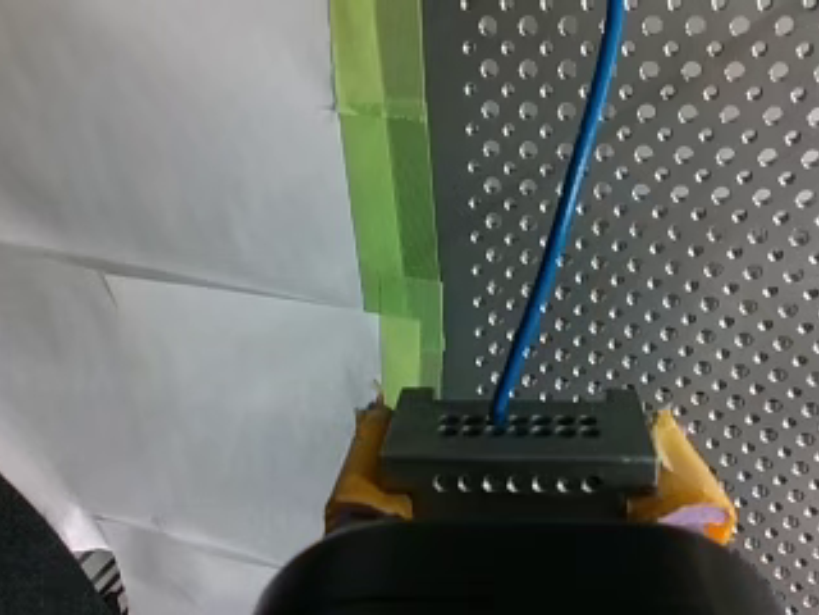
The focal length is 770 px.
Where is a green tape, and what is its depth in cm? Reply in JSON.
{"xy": [369, 32], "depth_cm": 39.7}
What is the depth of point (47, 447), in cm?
61.9
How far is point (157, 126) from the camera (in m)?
0.46
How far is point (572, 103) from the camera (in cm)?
39.0
